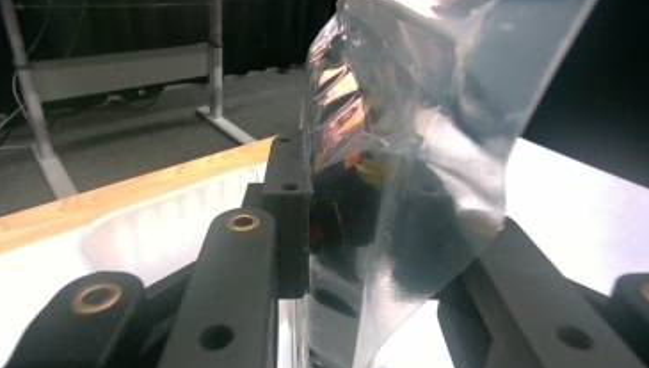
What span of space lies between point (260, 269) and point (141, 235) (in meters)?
0.184

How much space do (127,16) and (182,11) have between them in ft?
0.804

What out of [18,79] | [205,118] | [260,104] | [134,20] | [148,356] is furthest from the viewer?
[260,104]

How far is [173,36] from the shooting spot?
1.824m

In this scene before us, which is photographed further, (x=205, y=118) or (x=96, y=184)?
(x=205, y=118)

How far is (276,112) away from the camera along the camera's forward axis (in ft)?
6.831

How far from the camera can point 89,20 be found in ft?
5.145

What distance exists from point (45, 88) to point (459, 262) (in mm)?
1707

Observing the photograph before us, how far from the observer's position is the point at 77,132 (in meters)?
1.662

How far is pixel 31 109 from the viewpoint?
4.305 ft

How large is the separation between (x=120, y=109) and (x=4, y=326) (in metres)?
1.911

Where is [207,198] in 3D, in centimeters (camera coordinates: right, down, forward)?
(-7.6, 0.9, 24.7)

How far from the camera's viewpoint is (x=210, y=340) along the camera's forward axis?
5.3 centimetres

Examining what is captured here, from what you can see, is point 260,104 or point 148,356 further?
point 260,104

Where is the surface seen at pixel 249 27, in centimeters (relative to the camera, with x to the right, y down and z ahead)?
(-45.4, -95.0, 229.7)

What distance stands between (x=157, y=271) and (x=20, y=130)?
1.864m

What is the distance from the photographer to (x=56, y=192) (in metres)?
1.289

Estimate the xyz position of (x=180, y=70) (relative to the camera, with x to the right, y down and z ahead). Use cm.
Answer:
(-64.6, -51.0, 169.2)

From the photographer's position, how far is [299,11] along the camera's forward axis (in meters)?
2.499

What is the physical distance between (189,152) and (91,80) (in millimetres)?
461

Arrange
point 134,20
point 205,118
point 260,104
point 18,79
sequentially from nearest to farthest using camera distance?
point 18,79
point 134,20
point 205,118
point 260,104

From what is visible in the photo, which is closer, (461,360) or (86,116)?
(461,360)

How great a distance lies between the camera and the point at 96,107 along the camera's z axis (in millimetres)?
1883
